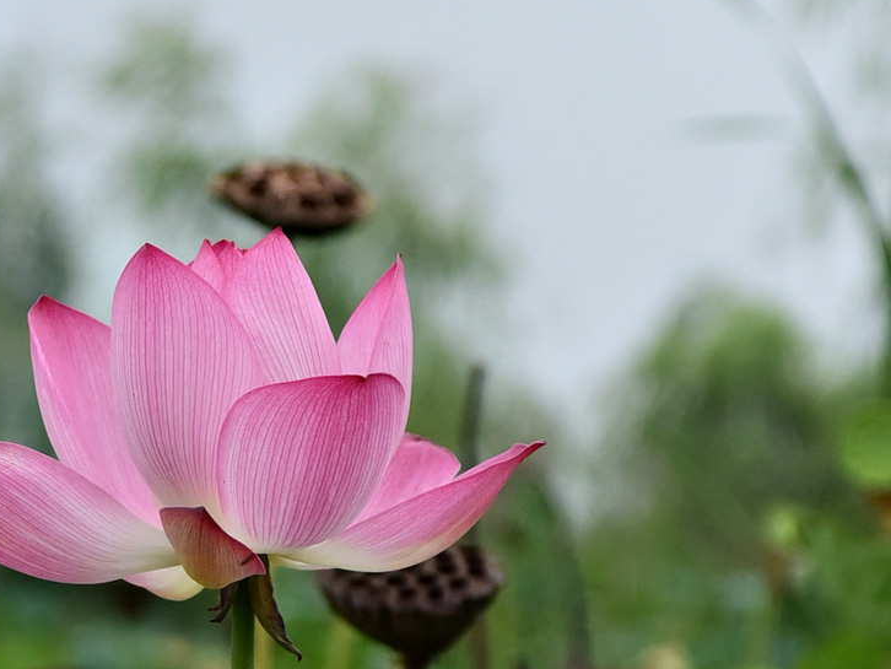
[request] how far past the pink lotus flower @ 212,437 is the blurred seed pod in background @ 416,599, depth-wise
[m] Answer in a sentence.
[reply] With the pink lotus flower @ 212,437 set to zero depth, the blurred seed pod in background @ 416,599 sits at 0.124 m.
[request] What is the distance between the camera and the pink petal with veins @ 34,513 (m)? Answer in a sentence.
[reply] The depth of the pink petal with veins @ 34,513 is 0.590 m.
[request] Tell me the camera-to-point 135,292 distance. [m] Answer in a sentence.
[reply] The camera is separated from point 135,292 by 0.595 m.
